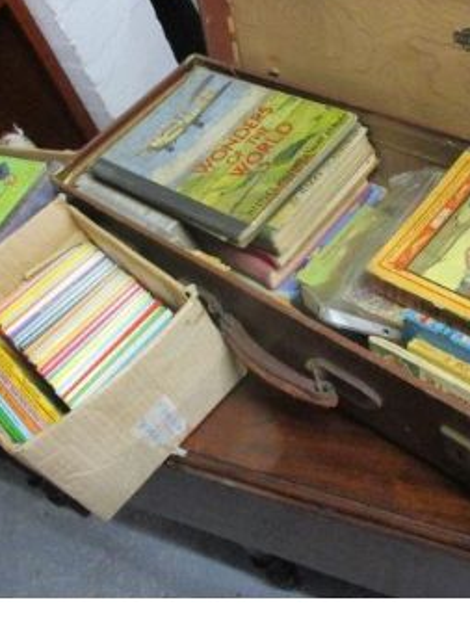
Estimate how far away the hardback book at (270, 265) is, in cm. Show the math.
Edges: (223, 263), (384, 188)
True size ≈ 20.7 cm
Apparent size = √((384 - 223)² + (263 - 188)²) = 178 px
Focal length ≈ 760 px
Depth = focal length × true size / apparent size = 760 × 20.7 / 178 = 88.4 cm
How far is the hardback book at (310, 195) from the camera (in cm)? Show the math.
Edges: (370, 142), (267, 251)
True size ≈ 17.3 cm
Apparent size = √((370 - 267)² + (251 - 142)²) = 150 px
Depth = focal length × true size / apparent size = 760 × 17.3 / 150 = 87.7 cm
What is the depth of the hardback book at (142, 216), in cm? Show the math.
Edges: (75, 181), (195, 244)
True size ≈ 16.3 cm
Apparent size = √((195 - 75)² + (244 - 181)²) = 136 px
Depth = focal length × true size / apparent size = 760 × 16.3 / 136 = 91.1 cm
